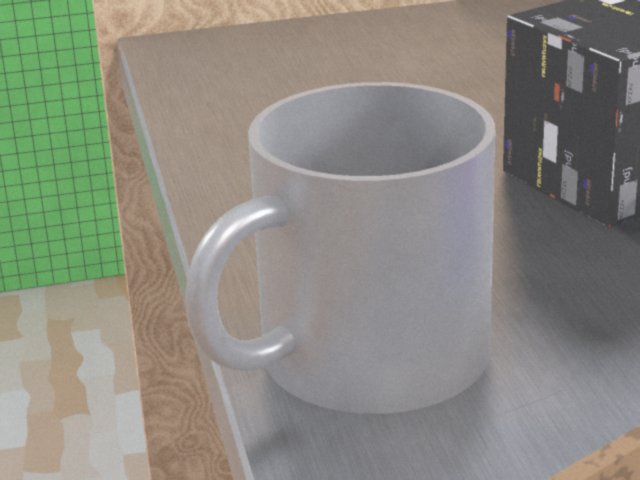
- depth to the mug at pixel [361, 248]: 42.5 centimetres
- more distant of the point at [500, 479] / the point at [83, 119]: the point at [83, 119]
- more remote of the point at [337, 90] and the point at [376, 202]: the point at [337, 90]
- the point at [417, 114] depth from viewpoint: 48.3 centimetres
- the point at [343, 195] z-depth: 41.8 centimetres
